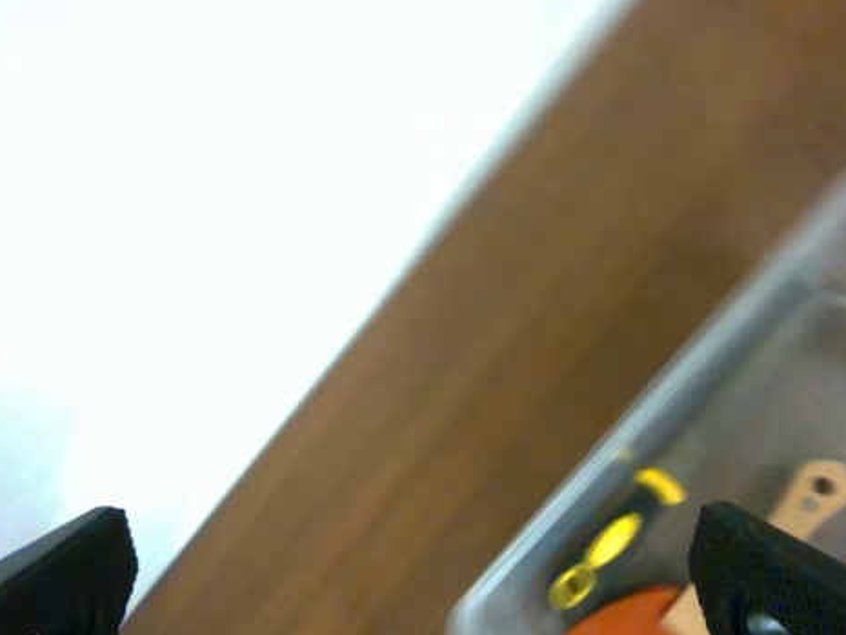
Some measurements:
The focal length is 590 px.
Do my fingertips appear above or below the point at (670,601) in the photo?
above
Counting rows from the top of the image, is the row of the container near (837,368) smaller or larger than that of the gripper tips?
smaller
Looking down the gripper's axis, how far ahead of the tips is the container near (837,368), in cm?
23.9cm
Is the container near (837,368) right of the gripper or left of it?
right
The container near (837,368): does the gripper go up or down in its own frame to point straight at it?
down
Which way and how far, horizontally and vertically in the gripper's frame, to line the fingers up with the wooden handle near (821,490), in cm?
right by 23.1cm, down by 15.8cm
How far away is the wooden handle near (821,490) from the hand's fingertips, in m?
0.338m
